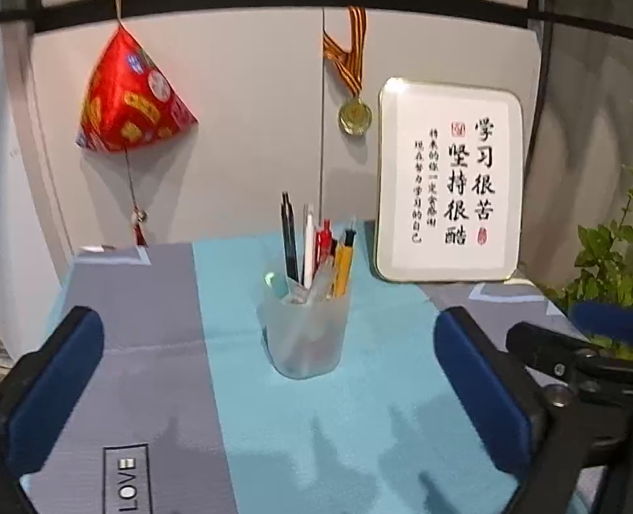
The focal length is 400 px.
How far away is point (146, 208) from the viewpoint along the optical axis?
703 mm

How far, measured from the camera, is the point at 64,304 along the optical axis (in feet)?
1.322

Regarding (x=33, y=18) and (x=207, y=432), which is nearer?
(x=207, y=432)

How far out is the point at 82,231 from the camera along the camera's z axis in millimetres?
691

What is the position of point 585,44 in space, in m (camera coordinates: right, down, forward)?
(0.635, -0.442, 0.663)

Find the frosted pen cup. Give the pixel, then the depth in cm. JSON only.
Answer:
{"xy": [304, 329], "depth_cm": 32.1}

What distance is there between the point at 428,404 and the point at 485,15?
0.763 metres

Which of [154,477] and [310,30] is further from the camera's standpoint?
[310,30]

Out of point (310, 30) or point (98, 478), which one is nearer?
point (98, 478)

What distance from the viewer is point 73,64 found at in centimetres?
51.7

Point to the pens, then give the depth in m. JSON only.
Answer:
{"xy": [315, 248], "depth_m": 0.340}

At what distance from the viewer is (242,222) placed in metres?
0.774

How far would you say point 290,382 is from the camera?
355 millimetres

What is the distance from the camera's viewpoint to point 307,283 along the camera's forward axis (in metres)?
0.348

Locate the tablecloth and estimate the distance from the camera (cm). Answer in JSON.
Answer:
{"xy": [154, 312], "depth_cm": 41.4}

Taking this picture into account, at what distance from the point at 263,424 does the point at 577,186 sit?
0.867 metres

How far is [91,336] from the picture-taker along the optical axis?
0.098 m

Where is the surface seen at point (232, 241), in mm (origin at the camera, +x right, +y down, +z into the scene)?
(-115, -21, 544)

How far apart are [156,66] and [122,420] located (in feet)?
1.763

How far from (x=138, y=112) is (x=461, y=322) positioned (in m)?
0.518
